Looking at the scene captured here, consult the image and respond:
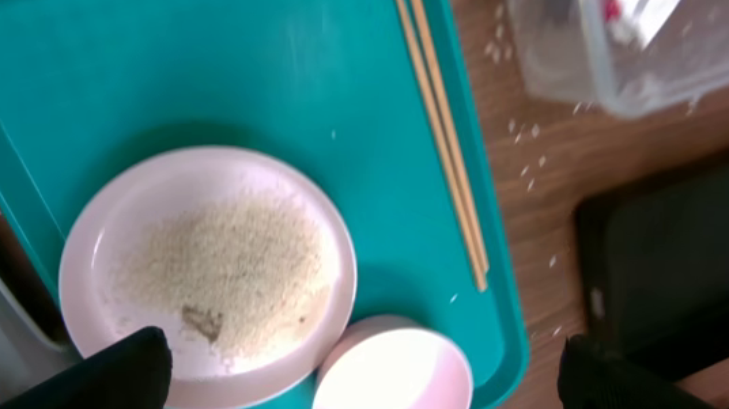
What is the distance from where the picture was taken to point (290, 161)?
1.002 feet

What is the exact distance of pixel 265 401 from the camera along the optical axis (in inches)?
13.54

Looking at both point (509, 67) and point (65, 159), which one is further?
point (509, 67)

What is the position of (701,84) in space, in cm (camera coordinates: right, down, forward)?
(20.3, -7.2, 26.1)

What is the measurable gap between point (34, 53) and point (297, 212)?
0.594ft

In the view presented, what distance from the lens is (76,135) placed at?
269mm

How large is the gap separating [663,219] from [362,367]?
297mm

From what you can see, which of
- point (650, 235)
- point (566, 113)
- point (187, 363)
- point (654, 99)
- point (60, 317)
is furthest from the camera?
point (650, 235)

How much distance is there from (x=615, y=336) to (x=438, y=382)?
0.16 metres

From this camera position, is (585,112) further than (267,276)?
Yes

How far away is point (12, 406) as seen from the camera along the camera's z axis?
6.2 cm

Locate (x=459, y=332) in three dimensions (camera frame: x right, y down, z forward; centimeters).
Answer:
(8.0, 10.8, 37.5)

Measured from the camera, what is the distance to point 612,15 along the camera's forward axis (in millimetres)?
315

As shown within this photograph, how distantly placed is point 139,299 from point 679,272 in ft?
1.53

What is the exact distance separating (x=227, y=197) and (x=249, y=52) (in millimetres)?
96

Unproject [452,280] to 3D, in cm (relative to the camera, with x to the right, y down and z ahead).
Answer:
(7.1, 6.2, 36.1)

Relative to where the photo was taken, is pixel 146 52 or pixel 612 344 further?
pixel 612 344

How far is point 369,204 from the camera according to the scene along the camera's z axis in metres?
0.33

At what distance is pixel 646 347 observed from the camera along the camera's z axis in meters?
0.42

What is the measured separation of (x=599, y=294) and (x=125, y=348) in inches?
15.20

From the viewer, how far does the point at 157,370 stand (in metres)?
0.09

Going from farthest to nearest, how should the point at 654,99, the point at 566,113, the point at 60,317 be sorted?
1. the point at 566,113
2. the point at 60,317
3. the point at 654,99

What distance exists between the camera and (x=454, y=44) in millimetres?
300
